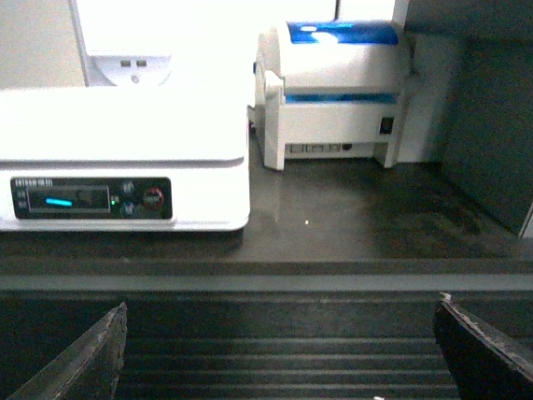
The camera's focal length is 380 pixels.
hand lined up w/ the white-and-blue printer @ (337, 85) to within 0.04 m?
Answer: no
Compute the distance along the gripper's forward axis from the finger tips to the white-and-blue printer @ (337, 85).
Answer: 389 mm
